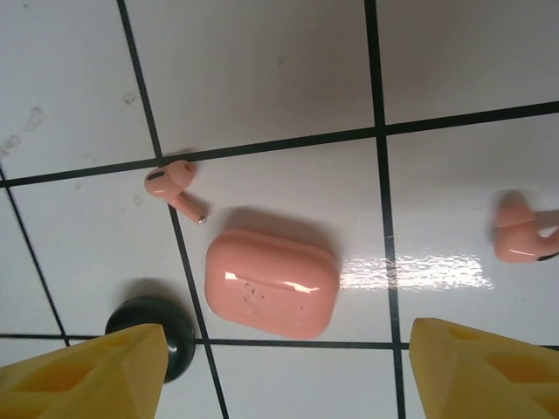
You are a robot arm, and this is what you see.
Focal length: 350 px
depth difference (the black round disc @ <179, 340> farther than the salmon-pink rounded plastic charging case @ <272, 282>) - 30 mm
depth at the spot at <348, 113> - 136 mm
the spot at <389, 114> range from camera - 132 mm
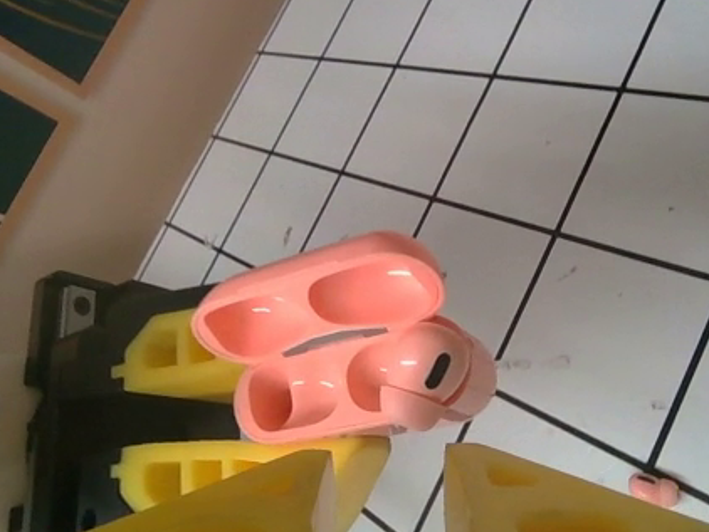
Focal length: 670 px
depth difference (the spot at <390, 52> farther than the spot at <147, 428>) - 378 mm
depth at the spot at <603, 339> - 354 mm
the spot at <593, 403> range from camera - 345 mm
